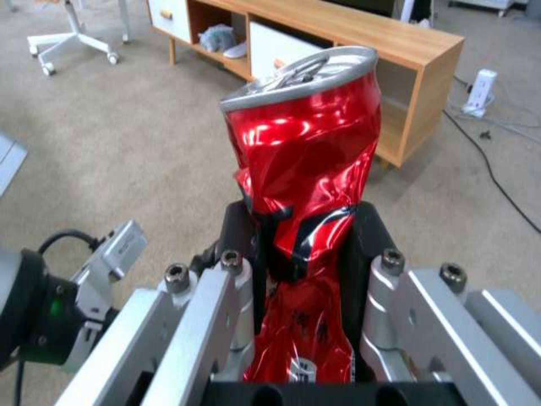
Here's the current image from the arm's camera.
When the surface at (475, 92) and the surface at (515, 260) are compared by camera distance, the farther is the surface at (475, 92).
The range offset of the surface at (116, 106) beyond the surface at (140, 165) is 33 cm.
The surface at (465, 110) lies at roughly 142 cm from the camera.
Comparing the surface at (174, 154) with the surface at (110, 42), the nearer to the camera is the surface at (174, 154).
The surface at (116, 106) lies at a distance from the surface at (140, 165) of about 51 cm.
